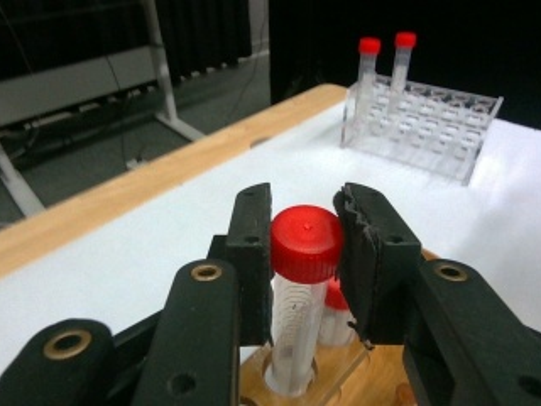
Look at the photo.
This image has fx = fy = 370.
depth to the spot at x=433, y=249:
12.8 in
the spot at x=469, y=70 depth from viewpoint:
36.3 in
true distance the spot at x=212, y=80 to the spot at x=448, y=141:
87.2 in
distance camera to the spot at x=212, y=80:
94.4 in
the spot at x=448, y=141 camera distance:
15.3 in
